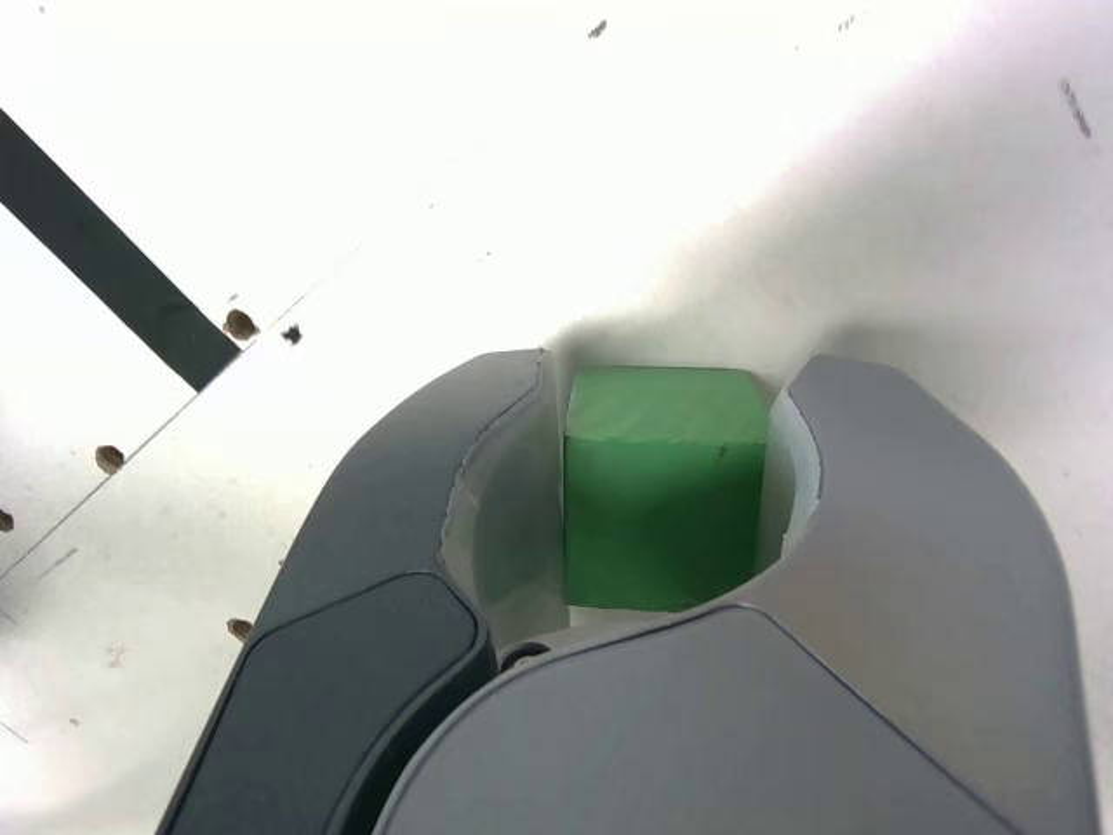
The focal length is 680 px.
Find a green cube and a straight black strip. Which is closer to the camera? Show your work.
Green cube: at (663, 491), depth ≈ 12.2 cm
Straight black strip: at (113, 263), depth ≈ 17.2 cm
Depths: 12.2 < 17.2
Closer to the camera: green cube
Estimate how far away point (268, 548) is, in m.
0.203
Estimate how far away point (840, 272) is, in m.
0.151
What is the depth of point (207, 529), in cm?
20.3
